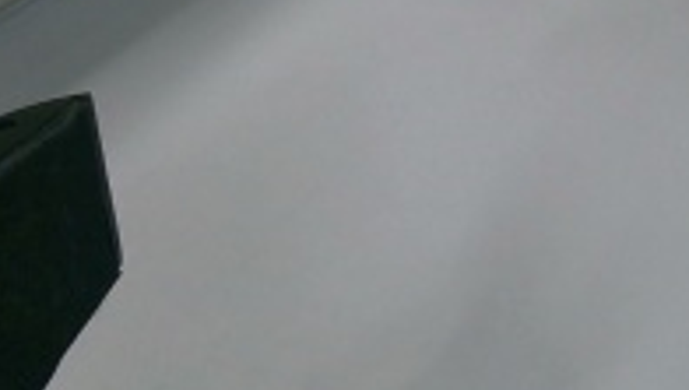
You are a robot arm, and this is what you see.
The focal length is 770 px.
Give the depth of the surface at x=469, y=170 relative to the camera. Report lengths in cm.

20.3

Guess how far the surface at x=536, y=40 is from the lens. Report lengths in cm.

22.4

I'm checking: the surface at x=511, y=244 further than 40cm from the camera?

Nope.

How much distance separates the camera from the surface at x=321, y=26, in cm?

23.4

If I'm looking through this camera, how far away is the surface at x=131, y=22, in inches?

9.5

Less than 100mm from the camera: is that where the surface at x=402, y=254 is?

Nope.

